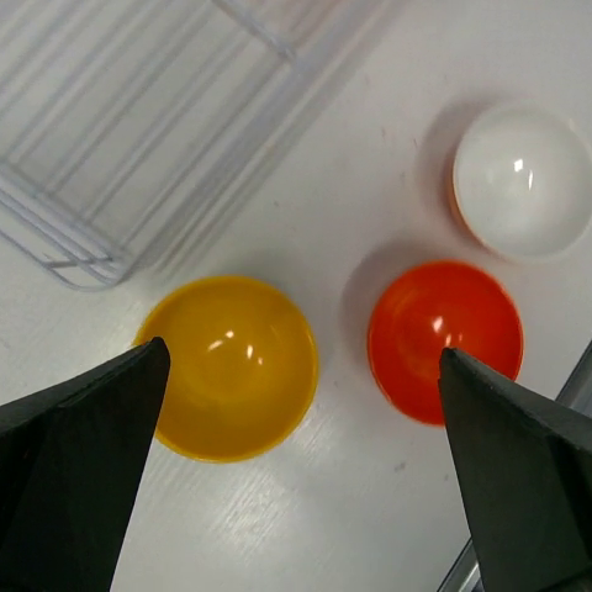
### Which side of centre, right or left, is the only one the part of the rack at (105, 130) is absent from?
right

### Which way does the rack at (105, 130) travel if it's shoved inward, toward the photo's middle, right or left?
right

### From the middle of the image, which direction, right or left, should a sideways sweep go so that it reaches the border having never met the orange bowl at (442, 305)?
left

